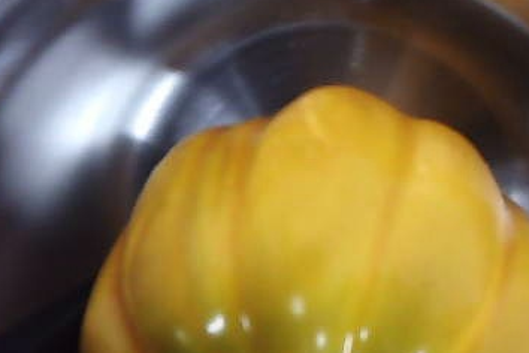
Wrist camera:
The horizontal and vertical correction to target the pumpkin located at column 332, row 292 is 0.1 cm to the left and 2.7 cm up.
